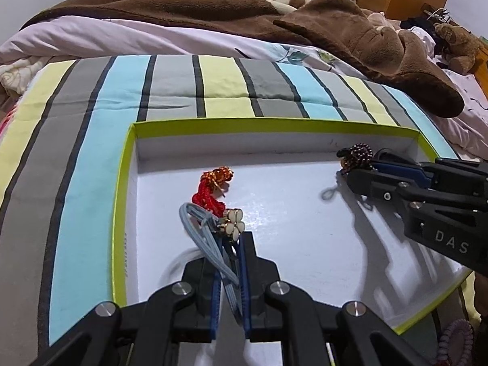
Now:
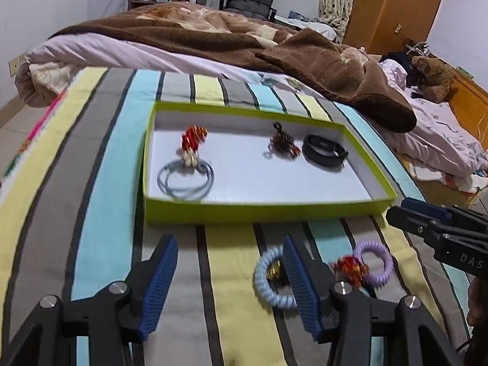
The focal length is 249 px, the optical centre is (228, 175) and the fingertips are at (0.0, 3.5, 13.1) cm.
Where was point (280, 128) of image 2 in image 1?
[353, 156]
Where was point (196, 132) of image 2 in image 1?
[214, 180]
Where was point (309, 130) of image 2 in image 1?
[377, 144]
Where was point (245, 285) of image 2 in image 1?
out of view
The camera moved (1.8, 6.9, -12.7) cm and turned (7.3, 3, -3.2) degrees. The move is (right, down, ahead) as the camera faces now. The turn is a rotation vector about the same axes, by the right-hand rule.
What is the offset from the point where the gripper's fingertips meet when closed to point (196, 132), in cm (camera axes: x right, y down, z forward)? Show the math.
Match in image 1: (214, 180)
Lens distortion: small
Without the rotation = (214, 180) rotated by (-7.3, -3, 3.2) degrees = (199, 211)
Disparity in y = 211 - 132 = 79 px
Pixels from centre = 211 - 175 = 36 px
Depth = (focal length * move down - pixels from centre * move ahead) / disparity = (249 * 6.9 - 36 * (-12.7)) / 79 = (1718.1 - (-457.2)) / 79 = 2175.3 / 79 = 27.5 cm
Right of the camera ≈ -3.7 cm
Down from the camera ≈ -4.9 cm
Offset = (right, down, depth) - fingertips = (-3.7, -4.9, 27.5) - (0.0, 3.5, 13.1) = (-3.7, -8.4, 14.4) cm
Between the fingers? no
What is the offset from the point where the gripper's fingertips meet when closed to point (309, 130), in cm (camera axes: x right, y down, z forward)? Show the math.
Match in image 1: (377, 144)
Lens distortion: too large to triangulate
Estimated depth ≈ 34.4 cm
Right of the camera ≈ 11.8 cm
Down from the camera ≈ -6.6 cm
Offset = (right, down, depth) - fingertips = (11.8, -6.6, 34.4) - (0.0, 3.5, 13.1) = (11.8, -10.1, 21.3) cm
Between the fingers? no
